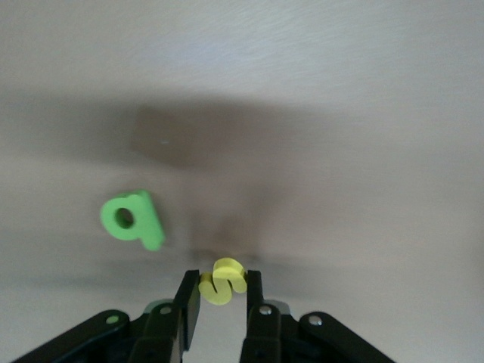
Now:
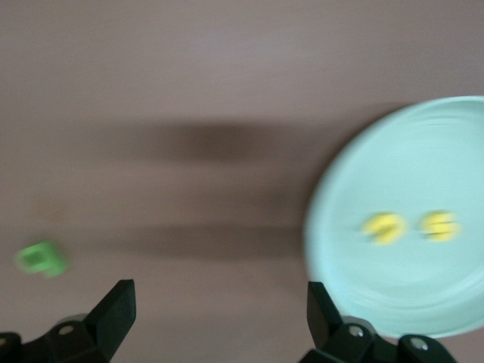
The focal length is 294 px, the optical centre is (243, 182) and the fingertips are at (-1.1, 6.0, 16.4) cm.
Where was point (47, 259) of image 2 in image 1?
[145, 218]
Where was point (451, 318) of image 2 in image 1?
out of view
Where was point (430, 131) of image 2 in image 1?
out of view
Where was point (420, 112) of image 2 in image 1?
out of view
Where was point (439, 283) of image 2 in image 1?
out of view
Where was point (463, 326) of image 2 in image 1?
out of view
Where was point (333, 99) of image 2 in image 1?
out of view
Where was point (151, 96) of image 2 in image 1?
out of view
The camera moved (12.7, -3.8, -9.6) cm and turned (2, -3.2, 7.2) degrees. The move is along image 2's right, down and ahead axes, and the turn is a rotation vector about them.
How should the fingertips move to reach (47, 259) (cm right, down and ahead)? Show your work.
Match in image 1: (145, 218)
Lens distortion: small
Corrected for the turn = (145, 218) rotated by (-2, 3.2, -7.2) degrees = (168, 239)
Parallax in x = 168 - 47 = 121 px
Pixels from centre = 168 - 243 = -75 px
Depth = (focal length * move right - pixels from centre * move ahead) / parallax = (294 * 12.7 - (-75) * (-9.6)) / 121 = (3733.8 - 720) / 121 = 3013.8 / 121 = 24.9 cm
Right of the camera ~ -16.9 cm
Down from the camera ~ 6.6 cm
Offset = (right, down, depth) - fingertips = (-16.9, 6.6, 24.9) - (-1.1, 6.0, 16.4) = (-15.8, 0.6, 8.5) cm
Would the fingertips close on that exact spot? no
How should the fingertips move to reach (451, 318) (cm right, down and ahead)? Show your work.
Match in image 1: out of view, so can't triangulate
Depth by eye ~ 24.6 cm
Right of the camera ~ 17.6 cm
Down from the camera ~ 11.5 cm
Offset = (right, down, depth) - fingertips = (17.6, 11.5, 24.6) - (-1.1, 6.0, 16.4) = (18.7, 5.5, 8.2) cm
Would the fingertips close on that exact spot? no
